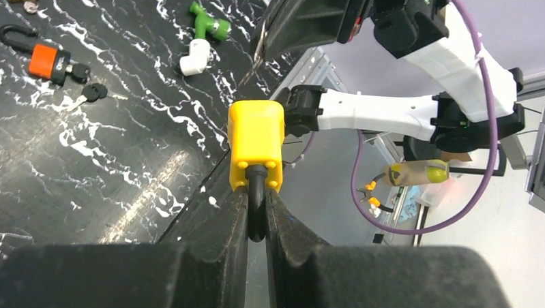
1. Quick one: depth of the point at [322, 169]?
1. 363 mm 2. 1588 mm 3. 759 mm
3
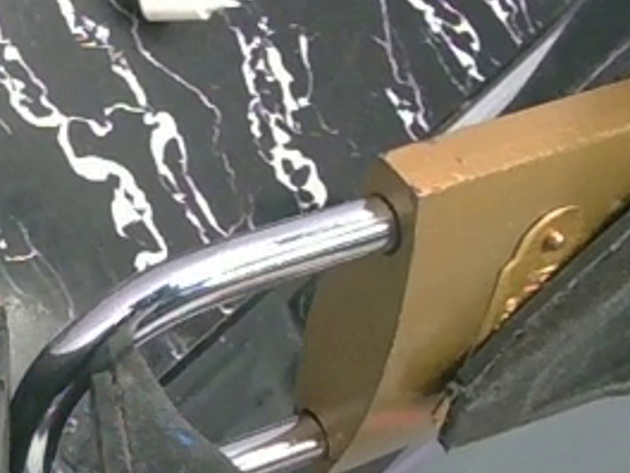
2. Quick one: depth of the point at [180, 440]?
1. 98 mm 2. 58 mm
1
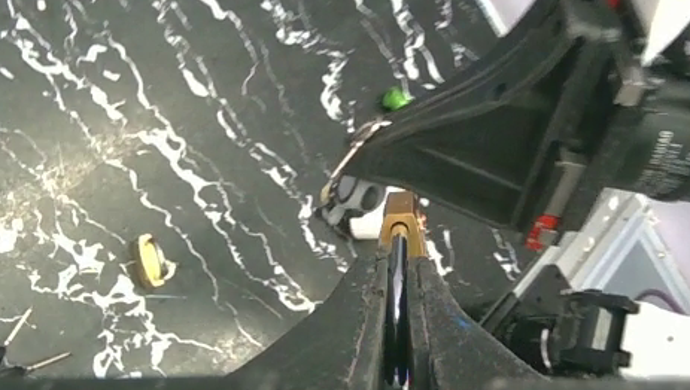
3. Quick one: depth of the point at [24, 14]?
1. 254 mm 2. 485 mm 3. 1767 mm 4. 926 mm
2
